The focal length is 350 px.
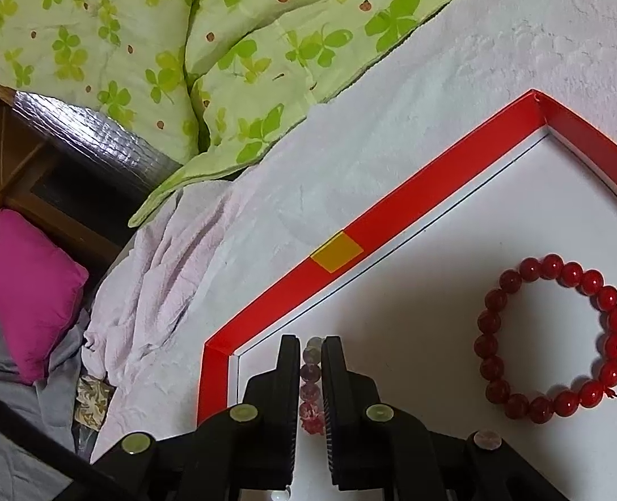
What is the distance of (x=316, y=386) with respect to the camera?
117 mm

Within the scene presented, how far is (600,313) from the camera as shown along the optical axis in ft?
0.30

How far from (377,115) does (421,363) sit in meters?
0.23

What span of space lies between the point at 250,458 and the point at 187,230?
42.3 centimetres

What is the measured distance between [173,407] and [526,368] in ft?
1.07

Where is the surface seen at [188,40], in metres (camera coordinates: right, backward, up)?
(-0.234, -0.563, 0.412)

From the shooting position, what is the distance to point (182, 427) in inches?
10.89

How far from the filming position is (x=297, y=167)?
366 mm

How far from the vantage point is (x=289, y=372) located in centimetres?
10.0

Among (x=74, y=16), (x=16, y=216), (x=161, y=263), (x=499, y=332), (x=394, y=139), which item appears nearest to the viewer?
(x=499, y=332)

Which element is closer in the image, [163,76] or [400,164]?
[400,164]

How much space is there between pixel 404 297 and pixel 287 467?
0.370 ft

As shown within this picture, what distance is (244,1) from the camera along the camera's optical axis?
1.629ft

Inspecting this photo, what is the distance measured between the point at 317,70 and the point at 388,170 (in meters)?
0.31

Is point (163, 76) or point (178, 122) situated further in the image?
point (178, 122)

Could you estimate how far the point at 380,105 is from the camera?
0.30 metres

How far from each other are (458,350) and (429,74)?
245mm

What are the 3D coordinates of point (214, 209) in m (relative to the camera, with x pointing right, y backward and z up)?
(-0.128, -0.458, 0.055)

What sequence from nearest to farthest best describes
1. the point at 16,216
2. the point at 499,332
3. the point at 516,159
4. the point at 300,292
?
the point at 499,332 < the point at 516,159 < the point at 300,292 < the point at 16,216

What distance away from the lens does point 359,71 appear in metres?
0.38

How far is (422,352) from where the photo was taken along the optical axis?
0.14 meters

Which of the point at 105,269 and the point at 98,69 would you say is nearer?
the point at 98,69

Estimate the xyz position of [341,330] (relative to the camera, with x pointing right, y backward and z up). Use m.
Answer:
(0.018, -0.185, -0.043)
